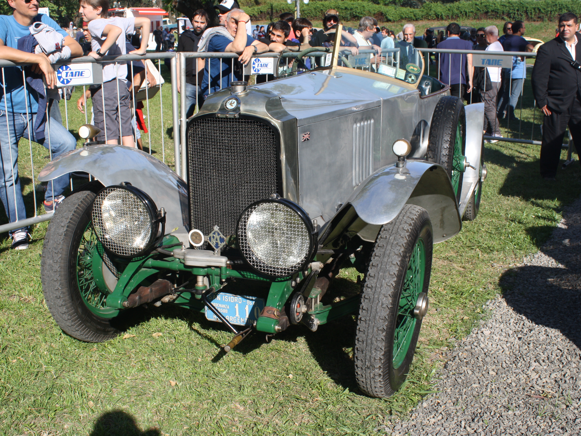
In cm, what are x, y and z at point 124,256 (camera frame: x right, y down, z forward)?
(-92, 21, 282)

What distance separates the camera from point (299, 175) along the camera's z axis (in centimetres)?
282

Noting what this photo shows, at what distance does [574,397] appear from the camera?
2.75 m

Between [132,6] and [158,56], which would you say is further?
[132,6]

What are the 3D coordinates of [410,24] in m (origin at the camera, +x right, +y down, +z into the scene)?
(2.36, -3.81, 10.07)

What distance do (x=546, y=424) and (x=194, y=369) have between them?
74.4 inches

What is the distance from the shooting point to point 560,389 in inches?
111

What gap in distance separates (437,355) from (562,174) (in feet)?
17.0

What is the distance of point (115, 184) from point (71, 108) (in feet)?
32.1

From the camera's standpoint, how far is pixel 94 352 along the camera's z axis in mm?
3126

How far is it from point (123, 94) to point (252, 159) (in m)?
3.50

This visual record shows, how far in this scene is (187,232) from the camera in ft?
10.7

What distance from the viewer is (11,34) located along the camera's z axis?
14.2ft

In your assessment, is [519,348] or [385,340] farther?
[519,348]

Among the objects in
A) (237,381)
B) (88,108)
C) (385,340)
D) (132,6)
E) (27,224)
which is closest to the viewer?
(385,340)

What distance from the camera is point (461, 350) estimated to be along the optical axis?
3193mm

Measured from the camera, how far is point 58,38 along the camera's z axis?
14.4 feet

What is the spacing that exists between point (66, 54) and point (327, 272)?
308 cm

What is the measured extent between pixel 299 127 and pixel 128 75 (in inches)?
174

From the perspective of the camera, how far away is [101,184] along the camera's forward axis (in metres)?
3.22

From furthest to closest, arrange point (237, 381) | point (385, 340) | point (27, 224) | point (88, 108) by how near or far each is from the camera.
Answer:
1. point (88, 108)
2. point (27, 224)
3. point (237, 381)
4. point (385, 340)

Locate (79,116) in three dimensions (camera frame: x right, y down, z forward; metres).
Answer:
(-4.53, -2.18, 10.85)

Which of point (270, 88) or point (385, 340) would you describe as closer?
point (385, 340)
